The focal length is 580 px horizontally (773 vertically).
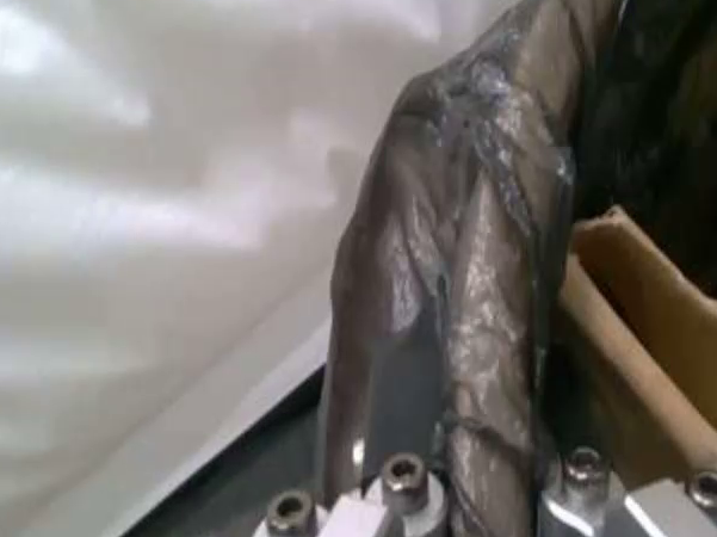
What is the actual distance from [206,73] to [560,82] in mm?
180

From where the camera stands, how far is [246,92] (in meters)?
0.270

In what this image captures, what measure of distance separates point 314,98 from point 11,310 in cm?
14.7

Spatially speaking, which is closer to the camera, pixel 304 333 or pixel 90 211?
pixel 90 211

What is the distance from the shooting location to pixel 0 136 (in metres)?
0.238

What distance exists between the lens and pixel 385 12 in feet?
0.928

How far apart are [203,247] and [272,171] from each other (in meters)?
0.043

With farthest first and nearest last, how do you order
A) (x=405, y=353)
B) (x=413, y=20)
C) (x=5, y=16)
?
1. (x=413, y=20)
2. (x=5, y=16)
3. (x=405, y=353)

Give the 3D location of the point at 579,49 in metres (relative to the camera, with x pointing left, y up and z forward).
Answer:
(-0.047, 0.035, 0.123)

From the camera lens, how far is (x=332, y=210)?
1.024 feet

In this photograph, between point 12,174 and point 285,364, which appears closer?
point 12,174

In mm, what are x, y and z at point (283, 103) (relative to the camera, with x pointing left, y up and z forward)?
(34, 57, 279)

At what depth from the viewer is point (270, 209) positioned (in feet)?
0.971

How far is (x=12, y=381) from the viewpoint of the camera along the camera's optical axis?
0.268m

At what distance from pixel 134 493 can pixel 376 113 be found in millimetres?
201

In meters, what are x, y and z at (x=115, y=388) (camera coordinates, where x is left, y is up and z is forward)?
(0.120, -0.045, 0.298)

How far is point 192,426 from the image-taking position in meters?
0.329

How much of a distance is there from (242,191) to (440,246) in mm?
178

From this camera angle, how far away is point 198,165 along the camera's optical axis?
0.891 ft

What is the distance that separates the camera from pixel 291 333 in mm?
339

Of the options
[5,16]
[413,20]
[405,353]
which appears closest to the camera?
[405,353]

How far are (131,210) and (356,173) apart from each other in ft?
0.353

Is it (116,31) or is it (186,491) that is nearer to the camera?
(116,31)
